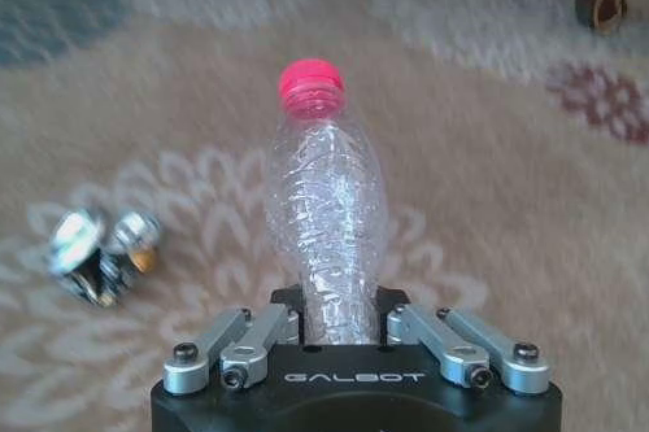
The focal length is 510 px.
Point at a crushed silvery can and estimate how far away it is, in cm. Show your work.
Pixel: (97, 270)
Opposite edges: (50, 255), (155, 261)
Span in pixels = sqrt((155 - 50)^2 + (261 - 255)^2) = 105 px
True span: about 8.8 cm
Depth = focal length * true span / span in pixels = 510 * 8.8 / 105 = 42.7 cm
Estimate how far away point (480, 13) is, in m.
1.00
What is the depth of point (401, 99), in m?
0.73
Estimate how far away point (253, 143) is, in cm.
61.3
